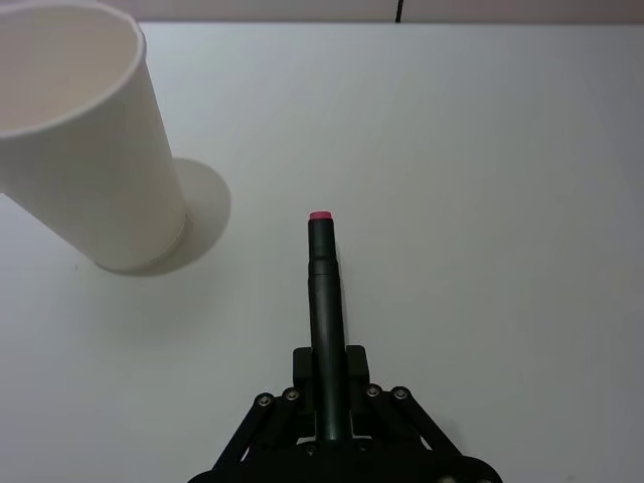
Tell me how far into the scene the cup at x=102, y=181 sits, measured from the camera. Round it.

It's roughly 0.17 m from the lens.

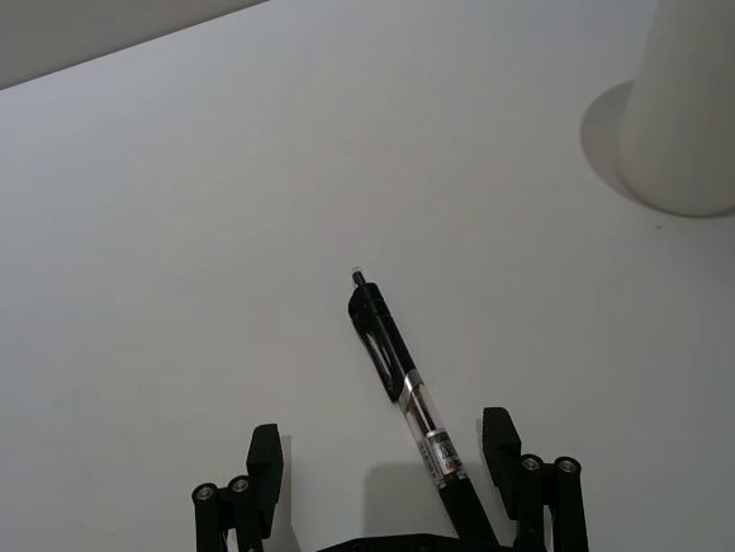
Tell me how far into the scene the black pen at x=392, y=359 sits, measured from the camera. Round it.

It's roughly 0.19 m from the lens.

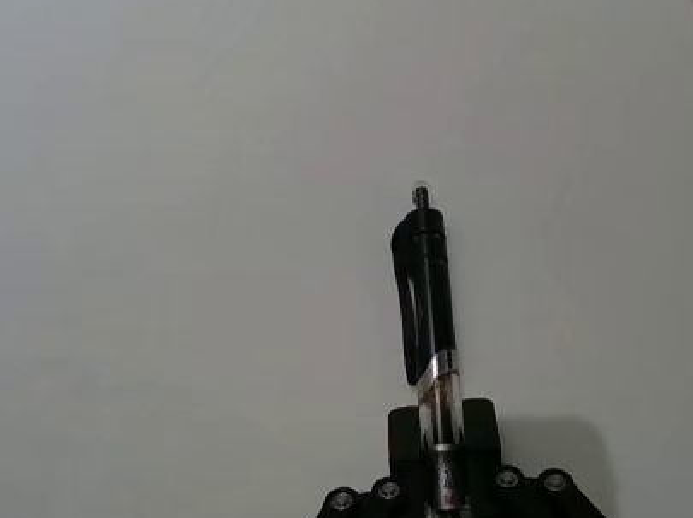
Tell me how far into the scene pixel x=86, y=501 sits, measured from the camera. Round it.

It's roughly 0.19 m from the lens.

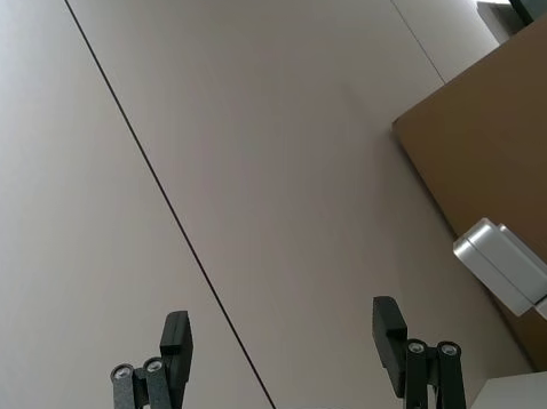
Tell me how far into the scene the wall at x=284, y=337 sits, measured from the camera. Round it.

It's roughly 0.62 m from the lens.

